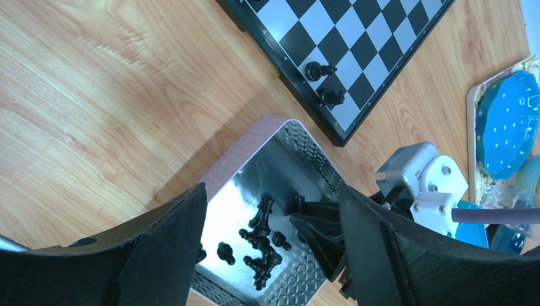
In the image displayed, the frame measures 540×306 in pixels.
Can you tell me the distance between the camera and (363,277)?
0.348 ft

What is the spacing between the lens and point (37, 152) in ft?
0.67

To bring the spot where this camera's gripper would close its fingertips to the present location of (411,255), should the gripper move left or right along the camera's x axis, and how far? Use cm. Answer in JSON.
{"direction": "right", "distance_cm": 3.7}

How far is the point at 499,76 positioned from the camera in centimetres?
46.8

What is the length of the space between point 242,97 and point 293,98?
0.06 metres

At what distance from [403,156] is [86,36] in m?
0.24

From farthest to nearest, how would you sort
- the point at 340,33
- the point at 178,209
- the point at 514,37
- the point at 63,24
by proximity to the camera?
the point at 514,37 > the point at 340,33 > the point at 63,24 > the point at 178,209

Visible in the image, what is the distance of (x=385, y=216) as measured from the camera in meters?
0.10

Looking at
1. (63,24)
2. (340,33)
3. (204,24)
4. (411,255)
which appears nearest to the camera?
(411,255)

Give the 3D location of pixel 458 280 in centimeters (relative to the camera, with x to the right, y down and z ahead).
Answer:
(3.6, 2.4, 5.3)

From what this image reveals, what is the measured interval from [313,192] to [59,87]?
0.866 feet

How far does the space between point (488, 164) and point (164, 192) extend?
1.810 feet

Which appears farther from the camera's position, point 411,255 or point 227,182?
point 227,182

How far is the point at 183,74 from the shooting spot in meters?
0.24

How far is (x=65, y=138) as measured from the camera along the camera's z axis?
0.687 ft

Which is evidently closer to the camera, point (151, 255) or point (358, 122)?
point (151, 255)

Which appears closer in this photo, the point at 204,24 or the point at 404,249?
the point at 404,249

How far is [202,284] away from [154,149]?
0.14 meters

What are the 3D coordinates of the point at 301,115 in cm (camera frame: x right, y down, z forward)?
(3.0, -4.5, 30.9)

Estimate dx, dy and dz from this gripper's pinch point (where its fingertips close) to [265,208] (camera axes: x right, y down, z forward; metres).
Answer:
(-0.009, 0.039, 0.148)

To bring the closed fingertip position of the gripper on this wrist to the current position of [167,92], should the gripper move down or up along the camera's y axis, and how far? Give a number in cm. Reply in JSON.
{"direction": "up", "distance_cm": 7.2}

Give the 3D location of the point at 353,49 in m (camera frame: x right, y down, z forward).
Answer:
(0.087, -0.118, 0.304)

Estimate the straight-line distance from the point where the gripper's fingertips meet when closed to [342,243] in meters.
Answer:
0.13

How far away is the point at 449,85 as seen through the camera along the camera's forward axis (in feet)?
1.41

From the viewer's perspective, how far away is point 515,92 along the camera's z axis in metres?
0.50

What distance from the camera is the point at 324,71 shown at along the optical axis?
26.2cm

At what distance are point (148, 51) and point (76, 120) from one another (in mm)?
78
